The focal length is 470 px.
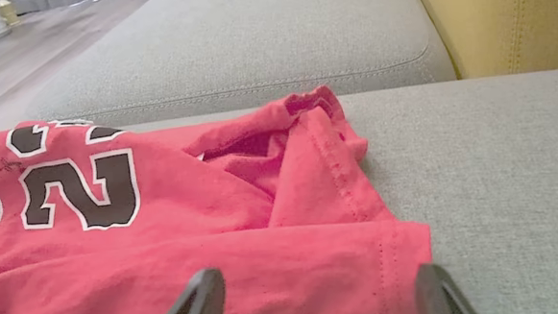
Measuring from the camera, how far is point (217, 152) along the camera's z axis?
0.880ft

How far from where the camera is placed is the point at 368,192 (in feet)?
0.699

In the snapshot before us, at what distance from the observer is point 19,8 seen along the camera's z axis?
3939 millimetres

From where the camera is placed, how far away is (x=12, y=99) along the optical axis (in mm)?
1984

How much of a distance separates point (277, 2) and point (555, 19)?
0.382 meters

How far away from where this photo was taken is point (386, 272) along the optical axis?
15.5cm

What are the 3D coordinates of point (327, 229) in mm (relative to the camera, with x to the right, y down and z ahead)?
(18, 26, 172)

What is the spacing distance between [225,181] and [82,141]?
8.5cm

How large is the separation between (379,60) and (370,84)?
1.15 inches

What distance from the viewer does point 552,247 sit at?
0.176 m

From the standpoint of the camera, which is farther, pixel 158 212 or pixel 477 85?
pixel 477 85

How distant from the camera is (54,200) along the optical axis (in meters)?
0.269

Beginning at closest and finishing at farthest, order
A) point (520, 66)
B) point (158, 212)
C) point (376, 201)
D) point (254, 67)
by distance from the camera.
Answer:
point (376, 201), point (158, 212), point (520, 66), point (254, 67)

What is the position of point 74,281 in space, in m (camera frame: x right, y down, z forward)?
(-0.081, 0.050, 0.187)

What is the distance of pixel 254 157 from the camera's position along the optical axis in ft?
0.845

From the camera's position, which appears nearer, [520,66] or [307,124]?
[307,124]

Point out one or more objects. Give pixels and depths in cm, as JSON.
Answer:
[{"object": "hem", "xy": [388, 281], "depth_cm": 15.4}]

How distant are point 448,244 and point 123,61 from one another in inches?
21.97
